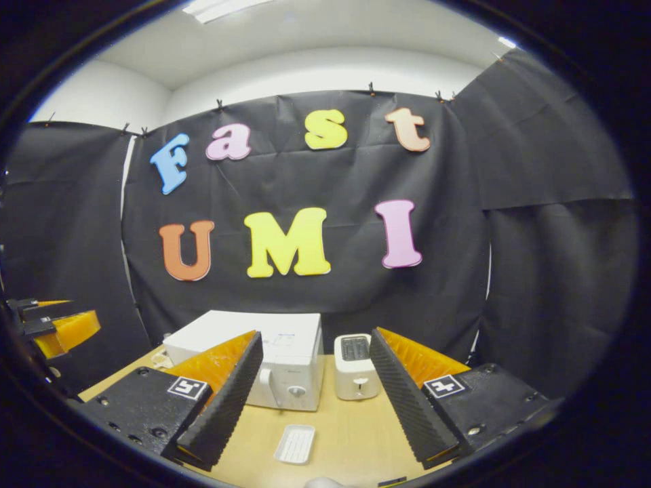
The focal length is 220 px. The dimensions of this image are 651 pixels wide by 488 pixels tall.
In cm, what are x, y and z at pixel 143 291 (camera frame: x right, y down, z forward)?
(-98.1, 28.7, 84.1)

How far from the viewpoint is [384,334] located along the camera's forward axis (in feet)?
0.434

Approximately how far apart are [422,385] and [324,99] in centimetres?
117.9

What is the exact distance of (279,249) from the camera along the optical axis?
883 mm

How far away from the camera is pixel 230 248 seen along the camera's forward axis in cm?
84.3

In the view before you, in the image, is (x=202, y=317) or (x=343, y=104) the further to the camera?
(x=343, y=104)

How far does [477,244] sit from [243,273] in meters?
1.030

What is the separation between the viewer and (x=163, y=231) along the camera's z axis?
2.773ft

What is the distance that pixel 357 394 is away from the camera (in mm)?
447

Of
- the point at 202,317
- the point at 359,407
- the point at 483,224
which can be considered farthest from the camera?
the point at 483,224

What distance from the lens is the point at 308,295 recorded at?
2.872 ft

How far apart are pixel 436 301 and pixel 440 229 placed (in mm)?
349

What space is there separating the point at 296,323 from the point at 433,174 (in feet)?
2.758

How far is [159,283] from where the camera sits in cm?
84.4

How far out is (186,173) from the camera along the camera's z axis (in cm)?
84.2

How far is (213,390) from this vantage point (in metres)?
0.064

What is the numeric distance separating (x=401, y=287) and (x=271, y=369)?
2.098 feet

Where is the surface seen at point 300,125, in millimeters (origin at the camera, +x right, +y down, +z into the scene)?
(-106, -629, 871)

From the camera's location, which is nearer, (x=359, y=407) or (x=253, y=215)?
(x=359, y=407)

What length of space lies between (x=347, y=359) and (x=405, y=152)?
922 millimetres

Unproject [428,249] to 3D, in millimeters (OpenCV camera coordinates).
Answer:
(432, 25, 832)

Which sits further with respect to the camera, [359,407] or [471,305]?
[471,305]

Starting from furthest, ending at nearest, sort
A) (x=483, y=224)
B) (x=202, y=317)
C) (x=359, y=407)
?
1. (x=483, y=224)
2. (x=202, y=317)
3. (x=359, y=407)
